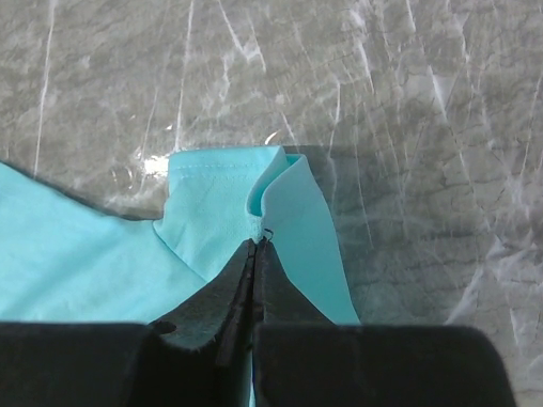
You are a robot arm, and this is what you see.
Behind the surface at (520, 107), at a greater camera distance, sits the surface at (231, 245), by 5.4 cm.
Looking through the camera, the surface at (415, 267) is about 20.2 cm away.
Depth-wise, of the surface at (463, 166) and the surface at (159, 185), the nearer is the surface at (463, 166).
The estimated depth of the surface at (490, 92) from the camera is 18.2 cm.
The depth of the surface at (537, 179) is 17.8 cm.
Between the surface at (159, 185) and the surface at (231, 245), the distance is 6.2 cm.
